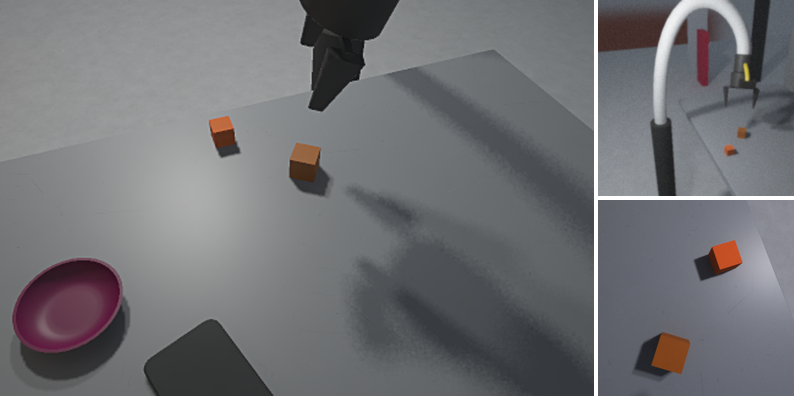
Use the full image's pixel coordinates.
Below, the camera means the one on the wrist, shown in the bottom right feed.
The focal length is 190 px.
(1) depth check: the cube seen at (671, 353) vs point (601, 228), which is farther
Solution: point (601, 228)
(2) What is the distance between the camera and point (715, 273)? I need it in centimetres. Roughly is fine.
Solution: about 23 centimetres
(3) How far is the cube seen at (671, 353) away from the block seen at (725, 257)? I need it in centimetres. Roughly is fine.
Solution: about 12 centimetres
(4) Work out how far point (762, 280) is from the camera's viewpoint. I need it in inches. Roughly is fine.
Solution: about 10 inches
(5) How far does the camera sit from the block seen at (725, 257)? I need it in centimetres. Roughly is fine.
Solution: about 21 centimetres
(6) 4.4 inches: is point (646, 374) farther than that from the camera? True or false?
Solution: true
